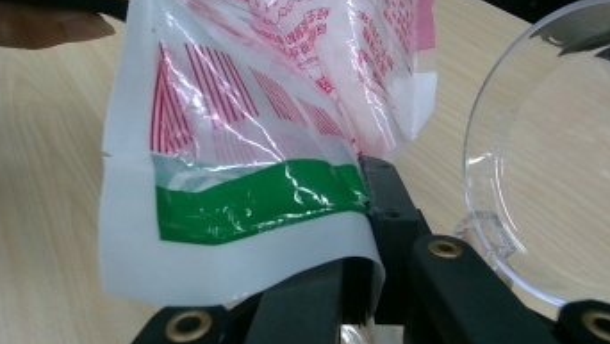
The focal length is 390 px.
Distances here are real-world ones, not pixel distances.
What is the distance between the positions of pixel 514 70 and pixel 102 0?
14.7 centimetres

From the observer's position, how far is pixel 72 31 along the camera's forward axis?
0.500 feet

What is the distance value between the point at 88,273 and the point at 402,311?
0.682 feet

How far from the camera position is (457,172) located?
293mm

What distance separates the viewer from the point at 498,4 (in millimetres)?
1777

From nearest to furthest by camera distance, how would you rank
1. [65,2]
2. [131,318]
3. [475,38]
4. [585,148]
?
[65,2], [131,318], [585,148], [475,38]

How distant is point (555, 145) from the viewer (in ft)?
1.052

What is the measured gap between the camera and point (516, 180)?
0.291m

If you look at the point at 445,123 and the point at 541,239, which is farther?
the point at 445,123

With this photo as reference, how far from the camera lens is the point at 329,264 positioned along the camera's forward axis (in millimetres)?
70

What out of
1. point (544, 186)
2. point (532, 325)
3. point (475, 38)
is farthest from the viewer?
point (475, 38)

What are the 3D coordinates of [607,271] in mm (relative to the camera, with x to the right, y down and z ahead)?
(193, 64, 240)

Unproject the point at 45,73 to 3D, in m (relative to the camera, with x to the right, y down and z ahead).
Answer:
(-0.227, -0.086, 0.345)

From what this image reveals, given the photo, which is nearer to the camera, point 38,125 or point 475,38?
point 38,125

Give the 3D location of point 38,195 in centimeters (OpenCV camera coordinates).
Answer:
(-17.4, 1.5, 26.0)

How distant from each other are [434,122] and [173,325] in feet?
1.016

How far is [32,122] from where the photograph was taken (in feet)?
0.998

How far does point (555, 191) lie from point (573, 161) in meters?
0.045

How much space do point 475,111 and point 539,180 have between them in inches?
7.96

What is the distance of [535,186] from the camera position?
0.288 meters

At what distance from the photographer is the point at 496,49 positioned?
42.4 cm

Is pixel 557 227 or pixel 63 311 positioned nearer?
pixel 63 311

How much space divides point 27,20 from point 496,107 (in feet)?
0.562
